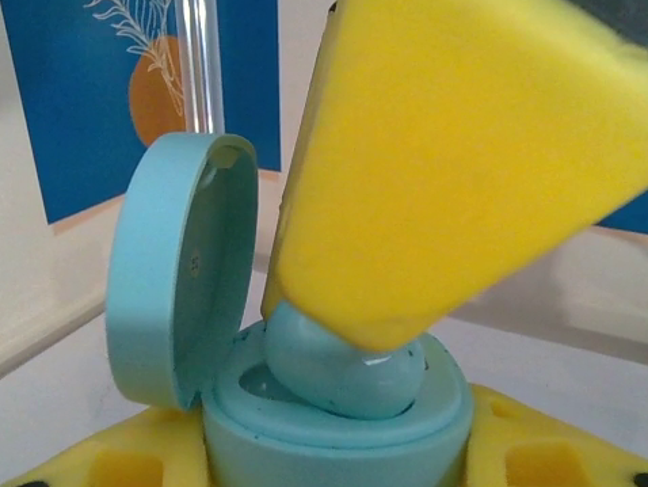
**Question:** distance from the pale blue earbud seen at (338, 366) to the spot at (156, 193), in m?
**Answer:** About 0.03 metres, straight-line.

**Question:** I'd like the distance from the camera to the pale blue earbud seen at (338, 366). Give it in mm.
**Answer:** It's 65 millimetres away.

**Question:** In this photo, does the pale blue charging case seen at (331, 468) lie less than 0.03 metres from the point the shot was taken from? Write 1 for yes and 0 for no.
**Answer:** 0

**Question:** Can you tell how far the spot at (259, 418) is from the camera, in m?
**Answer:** Estimated at 0.07 metres.

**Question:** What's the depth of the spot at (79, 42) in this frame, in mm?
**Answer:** Somewhere near 597 millimetres.

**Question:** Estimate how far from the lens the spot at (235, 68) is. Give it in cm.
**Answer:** 76 centimetres from the camera.

